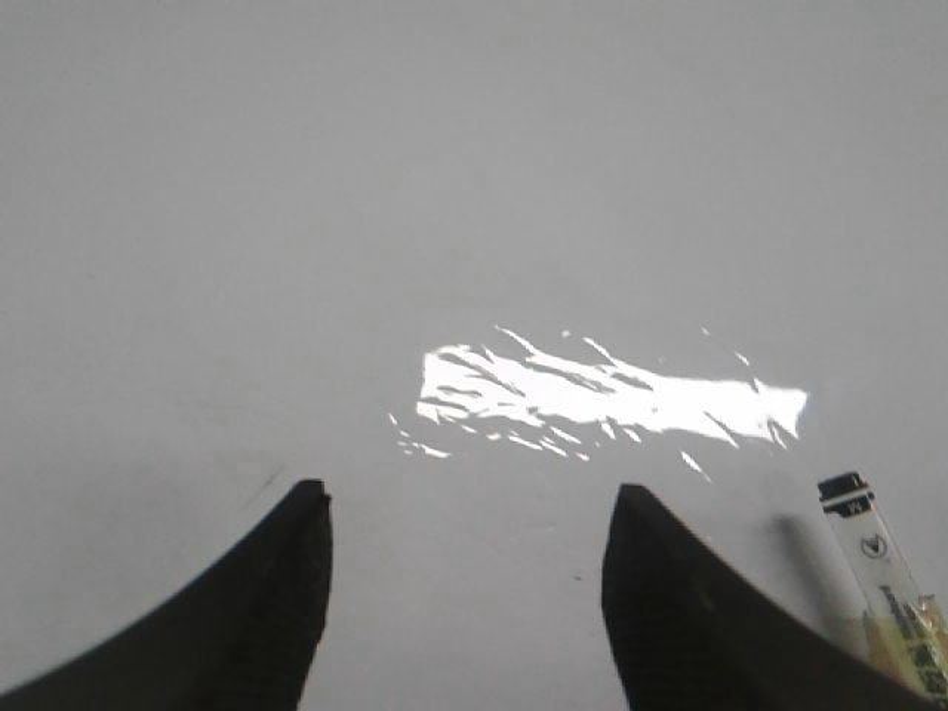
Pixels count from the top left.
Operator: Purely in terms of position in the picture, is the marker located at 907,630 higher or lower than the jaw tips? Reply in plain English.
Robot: In the picture, the marker located at 907,630 appears lower than the jaw tips.
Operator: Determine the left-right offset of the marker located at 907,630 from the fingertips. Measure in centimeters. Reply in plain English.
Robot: To line the gripper up with the marker located at 907,630, it needs to move 12.8 cm to the right.
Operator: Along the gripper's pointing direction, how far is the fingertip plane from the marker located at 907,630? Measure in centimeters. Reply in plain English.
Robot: In the pointing direction, the distance still to close between the jaws and the marker located at 907,630 is 7.2 cm.
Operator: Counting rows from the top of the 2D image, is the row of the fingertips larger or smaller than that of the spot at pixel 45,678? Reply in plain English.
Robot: The row number is smaller for the fingertips.
